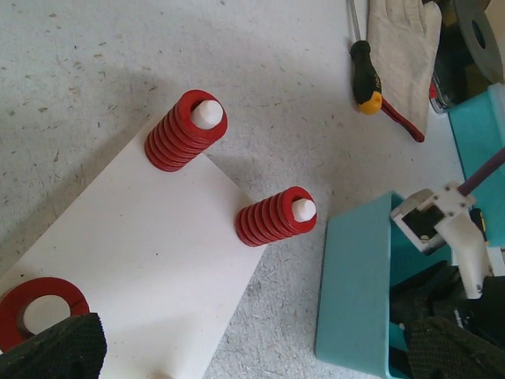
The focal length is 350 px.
(1) Estimate how far from the lens the white base plate at x=148, y=244 is. Reply in plain English.
Solution: Roughly 8.1 inches from the viewpoint.
(2) If the gripper moves 7.3 inches in the direction it points, is it still short of the screwdriver at x=367, y=90, or not? Return a boolean.
Solution: True
(3) Give me the side offset to the screwdriver at x=367, y=90, measured from the fingertips. Reply in plain English.
Solution: Maybe 4.9 inches to the right.
